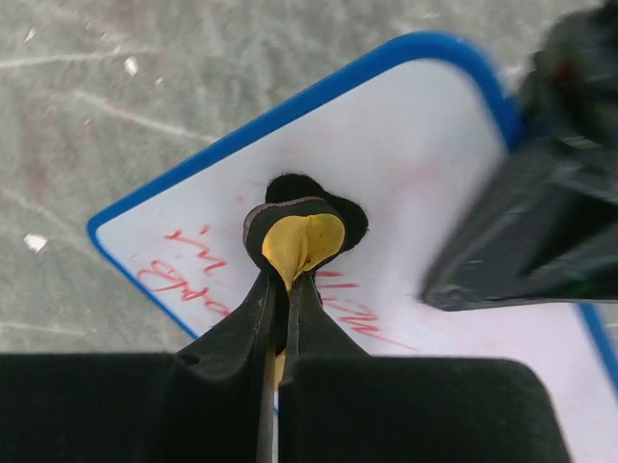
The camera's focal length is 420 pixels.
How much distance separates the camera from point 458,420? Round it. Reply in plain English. The estimated depth of point 458,420 from the camera is 3 cm.
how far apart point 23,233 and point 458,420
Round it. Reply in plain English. The 3D distance between point 23,233 and point 458,420 comes to 25 cm.
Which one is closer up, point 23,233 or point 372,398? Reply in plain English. Looking at point 23,233 and point 372,398, what sits nearer the lens is point 372,398.
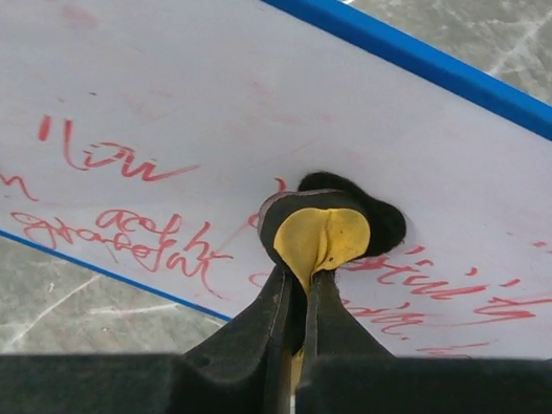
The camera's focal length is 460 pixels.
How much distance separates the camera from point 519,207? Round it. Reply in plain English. The estimated depth of point 519,207 from the camera is 13 cm.
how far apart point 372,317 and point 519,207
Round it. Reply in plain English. The 3D distance between point 372,317 and point 519,207 comes to 11 cm.
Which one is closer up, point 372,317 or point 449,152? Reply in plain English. Looking at point 372,317 and point 449,152, what sits nearer the lens is point 449,152.
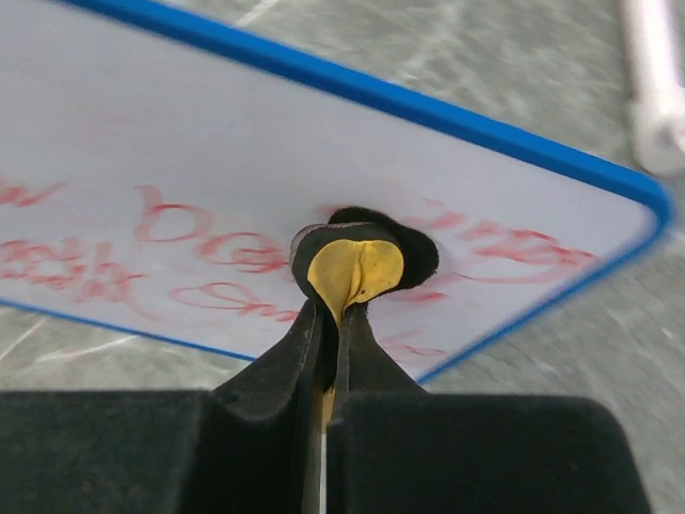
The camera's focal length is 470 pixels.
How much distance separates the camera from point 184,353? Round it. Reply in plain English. The estimated depth of point 184,353 from the camera is 29 cm.
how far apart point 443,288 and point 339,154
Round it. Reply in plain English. The 3D distance between point 443,288 and point 339,154 comes to 7 cm.
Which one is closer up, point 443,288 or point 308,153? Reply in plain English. Looking at point 443,288 and point 308,153, what sits nearer the lens is point 308,153.
